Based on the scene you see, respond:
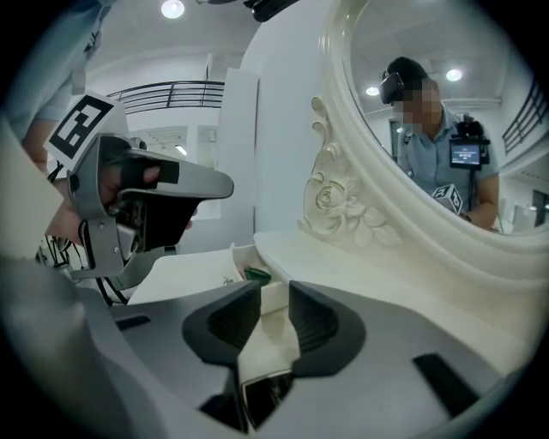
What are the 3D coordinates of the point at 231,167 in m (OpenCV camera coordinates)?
(-0.273, -0.321, 0.771)

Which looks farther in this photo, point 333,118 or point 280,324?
point 333,118

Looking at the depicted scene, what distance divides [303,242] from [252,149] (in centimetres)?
75.6

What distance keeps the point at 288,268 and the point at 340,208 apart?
0.132 m

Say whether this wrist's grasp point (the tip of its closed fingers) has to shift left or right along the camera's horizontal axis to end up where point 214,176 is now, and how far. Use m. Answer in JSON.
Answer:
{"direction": "left", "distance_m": 0.052}

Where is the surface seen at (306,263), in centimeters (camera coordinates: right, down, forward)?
(4.9, 6.9, 18.6)

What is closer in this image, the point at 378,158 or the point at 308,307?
the point at 308,307

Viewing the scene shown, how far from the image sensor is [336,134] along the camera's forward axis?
0.645 ft

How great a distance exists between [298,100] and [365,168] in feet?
1.343

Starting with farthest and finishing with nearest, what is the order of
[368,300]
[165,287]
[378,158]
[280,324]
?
[165,287] → [280,324] → [378,158] → [368,300]

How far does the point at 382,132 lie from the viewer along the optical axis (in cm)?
14.8

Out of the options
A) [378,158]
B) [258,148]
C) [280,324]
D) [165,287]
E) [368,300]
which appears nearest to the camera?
[368,300]

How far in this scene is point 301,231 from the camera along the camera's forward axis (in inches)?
12.18

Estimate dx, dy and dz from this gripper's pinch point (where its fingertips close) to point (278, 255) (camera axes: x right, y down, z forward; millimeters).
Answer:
(14, 9, 98)

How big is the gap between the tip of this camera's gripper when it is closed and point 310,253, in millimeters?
131

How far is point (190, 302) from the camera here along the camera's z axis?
0.061 meters

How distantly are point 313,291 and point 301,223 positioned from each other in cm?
24.8

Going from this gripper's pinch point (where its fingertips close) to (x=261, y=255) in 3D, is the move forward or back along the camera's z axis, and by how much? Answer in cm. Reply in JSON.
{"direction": "forward", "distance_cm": 11.4}

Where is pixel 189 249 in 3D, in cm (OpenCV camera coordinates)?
(-59.0, 22.3, 79.3)

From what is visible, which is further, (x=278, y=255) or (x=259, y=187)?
(x=259, y=187)

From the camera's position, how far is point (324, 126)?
0.218 metres

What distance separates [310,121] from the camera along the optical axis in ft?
1.092

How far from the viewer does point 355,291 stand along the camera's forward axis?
129 mm

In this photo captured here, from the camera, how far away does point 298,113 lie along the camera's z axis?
381mm

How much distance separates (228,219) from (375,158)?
836mm

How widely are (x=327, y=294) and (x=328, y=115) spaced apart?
0.292 meters

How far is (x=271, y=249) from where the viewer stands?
0.222 metres
